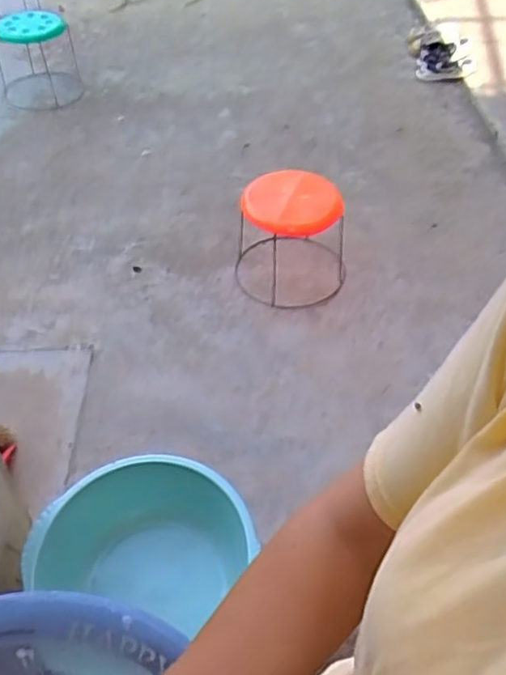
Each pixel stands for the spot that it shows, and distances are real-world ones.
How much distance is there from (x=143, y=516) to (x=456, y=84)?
7.361 feet

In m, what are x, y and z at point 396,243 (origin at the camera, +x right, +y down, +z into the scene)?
(0.440, -0.290, 1.933)

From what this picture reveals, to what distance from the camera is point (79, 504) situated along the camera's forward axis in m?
1.060

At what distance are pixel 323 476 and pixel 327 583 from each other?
1113 millimetres

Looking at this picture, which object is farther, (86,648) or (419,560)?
(86,648)

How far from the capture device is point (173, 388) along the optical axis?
1.597 m

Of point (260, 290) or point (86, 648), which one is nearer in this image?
point (86, 648)

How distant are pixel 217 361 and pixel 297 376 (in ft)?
0.693

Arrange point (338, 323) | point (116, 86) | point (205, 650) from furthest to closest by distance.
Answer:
point (116, 86) → point (338, 323) → point (205, 650)

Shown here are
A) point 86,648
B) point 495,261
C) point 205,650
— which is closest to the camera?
point 205,650

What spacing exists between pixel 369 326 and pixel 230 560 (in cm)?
80.4

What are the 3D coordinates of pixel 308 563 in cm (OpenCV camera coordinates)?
(3.4, 13.9, 39.4)

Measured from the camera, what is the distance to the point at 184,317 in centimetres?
174.8

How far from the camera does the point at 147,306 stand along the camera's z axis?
71.18 inches

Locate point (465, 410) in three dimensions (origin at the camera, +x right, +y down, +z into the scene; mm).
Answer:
(102, 35, 303)

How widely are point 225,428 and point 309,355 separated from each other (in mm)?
315

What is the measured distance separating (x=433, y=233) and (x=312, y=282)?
441mm

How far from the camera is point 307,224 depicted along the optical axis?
1600mm

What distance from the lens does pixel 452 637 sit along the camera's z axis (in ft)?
0.806

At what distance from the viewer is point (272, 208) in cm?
162.3

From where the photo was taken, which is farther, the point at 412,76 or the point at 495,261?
the point at 412,76

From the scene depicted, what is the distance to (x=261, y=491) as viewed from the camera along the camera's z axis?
4.689 ft

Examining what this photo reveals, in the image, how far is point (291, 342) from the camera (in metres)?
1.684
